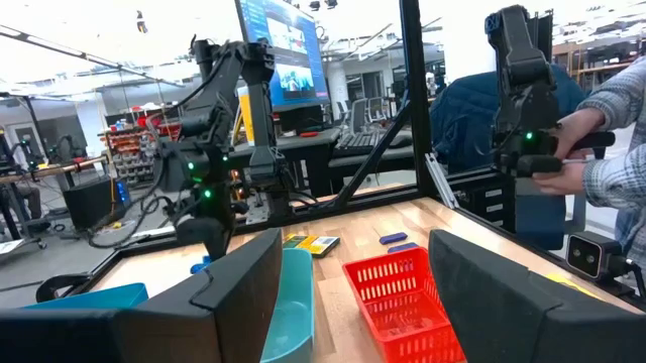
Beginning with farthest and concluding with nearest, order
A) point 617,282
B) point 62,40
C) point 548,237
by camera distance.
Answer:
point 62,40
point 548,237
point 617,282

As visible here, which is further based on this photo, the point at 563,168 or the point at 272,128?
the point at 272,128

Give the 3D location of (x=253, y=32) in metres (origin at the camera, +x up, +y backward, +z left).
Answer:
(0.434, -0.927, 0.205)

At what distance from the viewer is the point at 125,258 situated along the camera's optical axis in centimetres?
68.7

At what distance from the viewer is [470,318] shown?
0.266 ft

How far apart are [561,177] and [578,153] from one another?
0.051 metres

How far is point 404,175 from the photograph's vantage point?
0.846 m

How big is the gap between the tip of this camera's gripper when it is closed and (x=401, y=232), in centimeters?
49.2

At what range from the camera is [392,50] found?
378.7cm

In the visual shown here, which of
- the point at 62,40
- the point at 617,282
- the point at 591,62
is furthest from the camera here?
the point at 62,40

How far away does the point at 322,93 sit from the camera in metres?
1.358

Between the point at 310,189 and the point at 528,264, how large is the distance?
0.714 m

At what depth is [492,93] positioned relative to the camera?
1.213 meters

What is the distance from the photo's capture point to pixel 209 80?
501mm

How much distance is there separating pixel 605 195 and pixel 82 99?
4.831 m

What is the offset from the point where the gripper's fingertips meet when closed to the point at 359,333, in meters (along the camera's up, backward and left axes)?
(-0.147, -0.254, -0.028)

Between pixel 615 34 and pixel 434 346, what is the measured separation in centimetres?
376.4

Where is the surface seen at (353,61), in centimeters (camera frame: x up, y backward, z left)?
(145.3, -382.4, -32.7)

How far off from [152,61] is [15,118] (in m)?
1.599

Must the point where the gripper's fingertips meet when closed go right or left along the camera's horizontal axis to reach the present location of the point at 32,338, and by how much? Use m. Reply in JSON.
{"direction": "left", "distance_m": 0.042}

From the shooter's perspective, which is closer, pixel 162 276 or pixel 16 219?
pixel 162 276

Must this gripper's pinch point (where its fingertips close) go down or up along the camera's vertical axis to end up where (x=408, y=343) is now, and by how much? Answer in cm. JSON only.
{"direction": "down", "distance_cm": 11.6}

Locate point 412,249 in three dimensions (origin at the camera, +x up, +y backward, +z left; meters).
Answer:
(-0.082, -0.412, -0.109)

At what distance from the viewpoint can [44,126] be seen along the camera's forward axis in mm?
3741

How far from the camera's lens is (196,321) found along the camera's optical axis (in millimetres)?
52

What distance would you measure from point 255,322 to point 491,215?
2.795ft

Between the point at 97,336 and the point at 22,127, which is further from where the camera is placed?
the point at 22,127
